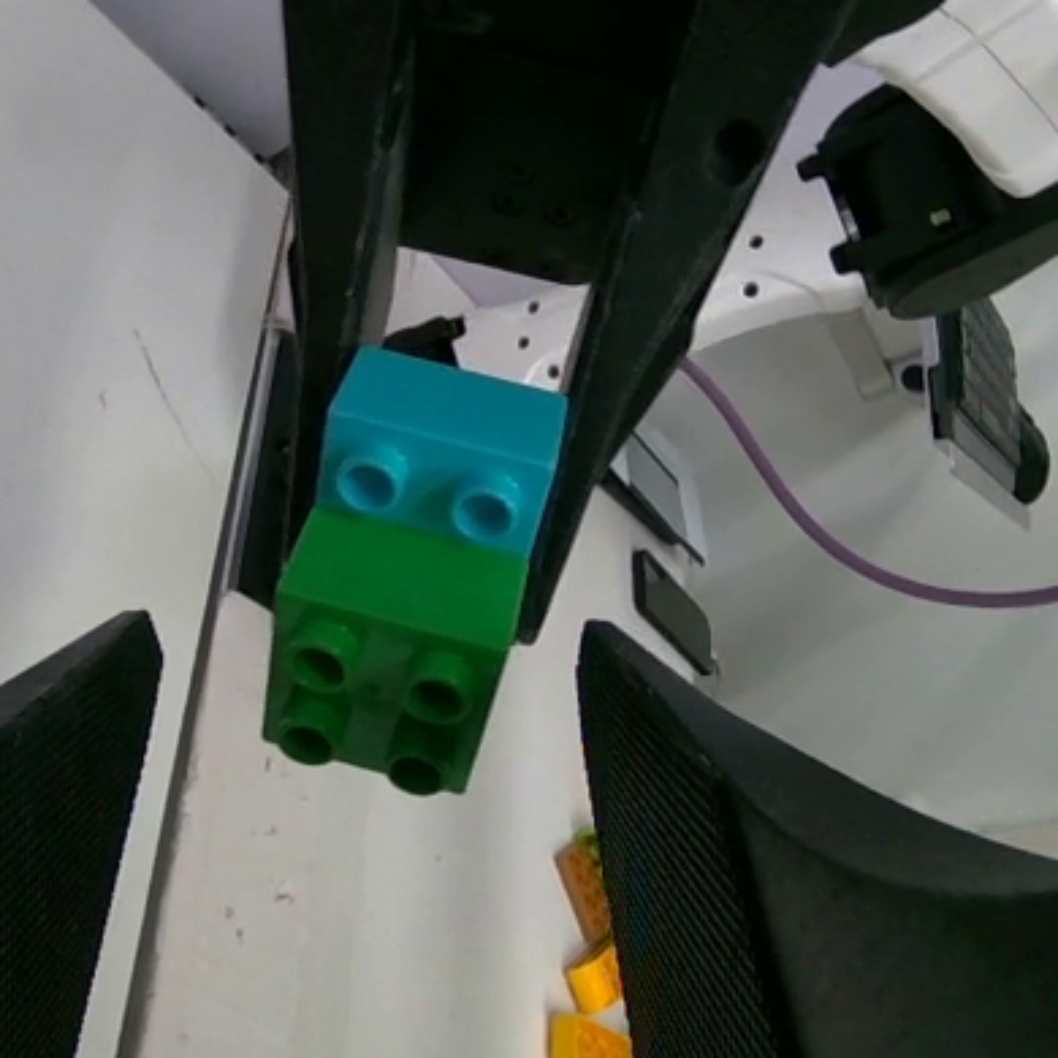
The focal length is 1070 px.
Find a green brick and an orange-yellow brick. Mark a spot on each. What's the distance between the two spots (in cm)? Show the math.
Green brick: pixel (392, 611), depth: about 13.5 cm
Orange-yellow brick: pixel (590, 1051), depth: about 68.3 cm
Offset in the image plane: about 36.0 cm
Depth offset = 68.3 - 13.5 = 54.8 cm
Total distance = sqrt(offset in the image plane^2 + depth offset^2) = sqrt(36.0^2 + 54.8^2) = 65.6 cm
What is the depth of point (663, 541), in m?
1.12
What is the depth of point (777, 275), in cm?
46.7
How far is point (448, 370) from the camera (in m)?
0.15
